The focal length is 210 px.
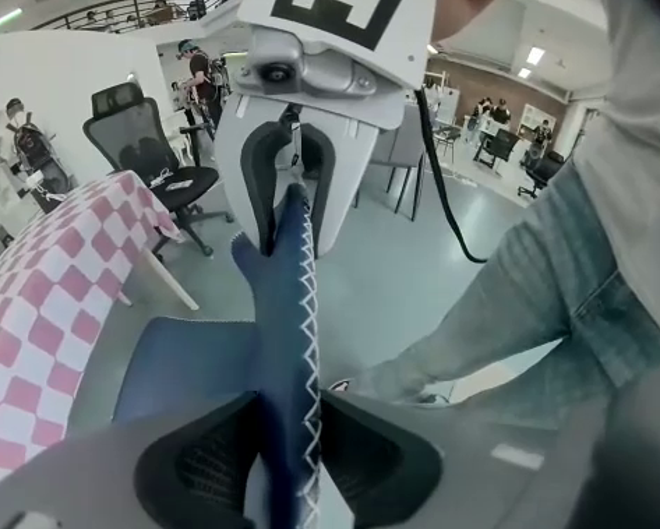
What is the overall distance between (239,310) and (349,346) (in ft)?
1.963

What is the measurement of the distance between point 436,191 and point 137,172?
2609mm

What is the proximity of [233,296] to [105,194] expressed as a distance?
2.648 ft

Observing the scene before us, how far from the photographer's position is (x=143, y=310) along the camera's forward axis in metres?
0.923

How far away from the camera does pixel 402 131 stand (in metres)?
1.212

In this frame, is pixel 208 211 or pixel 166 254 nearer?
pixel 166 254

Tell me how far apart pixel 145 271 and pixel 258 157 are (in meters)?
1.567

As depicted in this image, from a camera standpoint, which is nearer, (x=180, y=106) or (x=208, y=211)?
(x=208, y=211)

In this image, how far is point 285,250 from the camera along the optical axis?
130mm

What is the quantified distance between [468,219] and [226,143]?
7.528 feet

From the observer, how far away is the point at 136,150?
945mm

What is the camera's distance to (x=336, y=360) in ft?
2.906

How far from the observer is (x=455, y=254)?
1503 millimetres

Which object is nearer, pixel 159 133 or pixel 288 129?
pixel 288 129

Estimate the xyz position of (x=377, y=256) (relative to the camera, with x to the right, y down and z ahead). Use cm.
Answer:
(30.6, -5.6, 137.7)

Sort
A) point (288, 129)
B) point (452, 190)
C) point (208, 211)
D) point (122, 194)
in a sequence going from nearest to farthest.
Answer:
point (288, 129) → point (122, 194) → point (208, 211) → point (452, 190)

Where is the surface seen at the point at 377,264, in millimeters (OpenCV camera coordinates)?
(295, -3, 1326)

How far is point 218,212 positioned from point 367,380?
154.1 centimetres

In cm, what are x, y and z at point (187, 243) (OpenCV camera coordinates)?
(-102.9, -18.1, 132.3)

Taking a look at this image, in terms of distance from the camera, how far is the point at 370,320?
1054 millimetres

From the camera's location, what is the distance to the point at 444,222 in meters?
1.769

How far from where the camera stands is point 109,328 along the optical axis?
806 millimetres

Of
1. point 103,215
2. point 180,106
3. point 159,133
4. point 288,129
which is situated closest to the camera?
point 288,129
